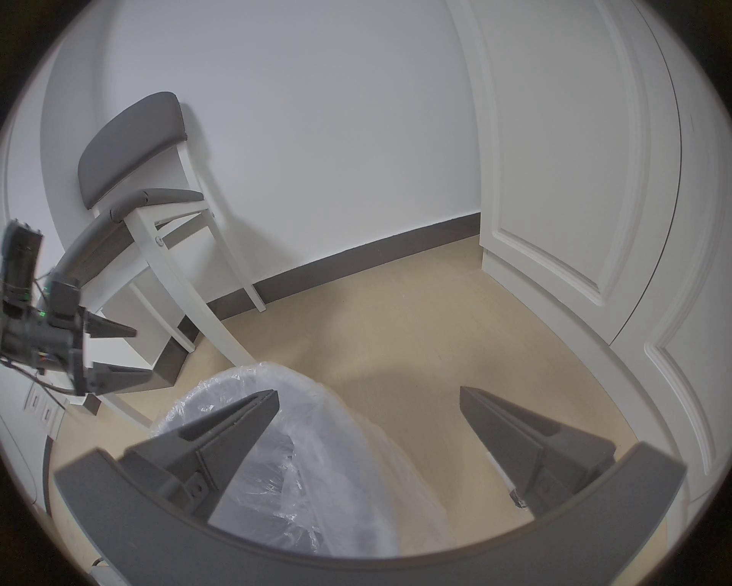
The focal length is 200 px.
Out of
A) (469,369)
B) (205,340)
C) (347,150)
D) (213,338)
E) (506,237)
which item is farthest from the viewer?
(205,340)

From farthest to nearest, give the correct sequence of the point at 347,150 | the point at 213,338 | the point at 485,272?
the point at 485,272
the point at 347,150
the point at 213,338

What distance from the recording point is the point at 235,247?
55.8cm

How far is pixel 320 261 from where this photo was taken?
0.65 metres

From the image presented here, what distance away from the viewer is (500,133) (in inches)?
10.80

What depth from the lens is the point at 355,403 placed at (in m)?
0.34

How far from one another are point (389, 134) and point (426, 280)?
44.8 centimetres

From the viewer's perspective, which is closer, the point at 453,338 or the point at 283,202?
the point at 453,338

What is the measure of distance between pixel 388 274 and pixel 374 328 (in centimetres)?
23.1

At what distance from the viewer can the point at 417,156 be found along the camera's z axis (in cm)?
52.3

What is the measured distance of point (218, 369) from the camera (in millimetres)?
476

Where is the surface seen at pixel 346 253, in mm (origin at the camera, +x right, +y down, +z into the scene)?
(-65, -135, 659)

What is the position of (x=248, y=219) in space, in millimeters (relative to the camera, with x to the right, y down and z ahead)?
(-357, -224, 525)

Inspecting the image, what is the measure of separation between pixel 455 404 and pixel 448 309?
0.778 feet

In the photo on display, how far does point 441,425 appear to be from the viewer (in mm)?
278

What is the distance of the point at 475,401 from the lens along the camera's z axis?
0.08m

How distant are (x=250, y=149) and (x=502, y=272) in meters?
0.76

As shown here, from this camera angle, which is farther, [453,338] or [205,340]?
[205,340]

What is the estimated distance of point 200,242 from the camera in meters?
0.51

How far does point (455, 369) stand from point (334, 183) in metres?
0.57

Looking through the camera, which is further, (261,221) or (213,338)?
(261,221)

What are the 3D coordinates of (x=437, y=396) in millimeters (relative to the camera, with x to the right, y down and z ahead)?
(128, 184, 317)

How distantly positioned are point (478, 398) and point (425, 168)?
66.5 cm
